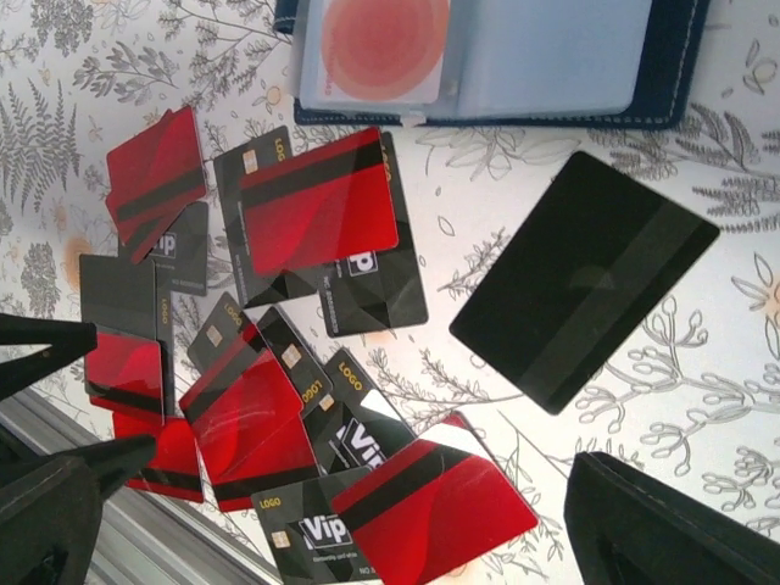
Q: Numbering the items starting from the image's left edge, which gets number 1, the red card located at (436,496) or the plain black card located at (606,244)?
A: the red card
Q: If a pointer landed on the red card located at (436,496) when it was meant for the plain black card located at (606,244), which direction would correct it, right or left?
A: right
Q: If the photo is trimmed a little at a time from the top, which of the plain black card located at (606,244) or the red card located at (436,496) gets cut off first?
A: the plain black card
